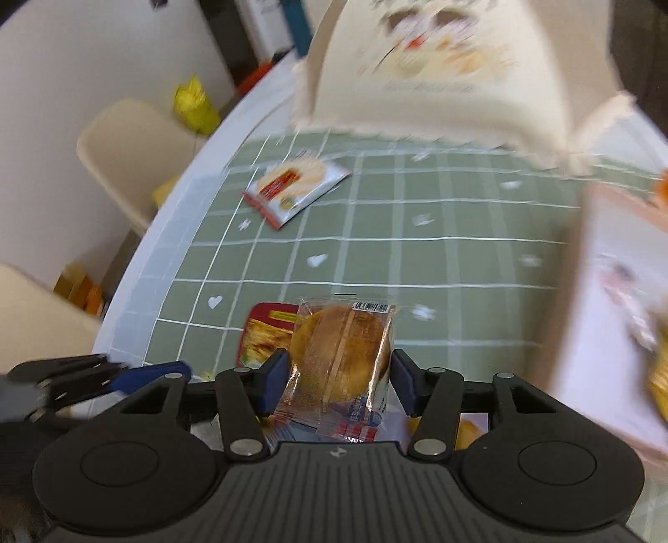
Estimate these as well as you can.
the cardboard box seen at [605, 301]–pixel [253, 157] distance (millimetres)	453
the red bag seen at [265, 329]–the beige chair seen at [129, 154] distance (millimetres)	1014
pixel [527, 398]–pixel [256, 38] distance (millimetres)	4099
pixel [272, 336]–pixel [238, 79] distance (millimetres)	3418
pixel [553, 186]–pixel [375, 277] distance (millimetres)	227
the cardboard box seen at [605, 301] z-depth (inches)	7
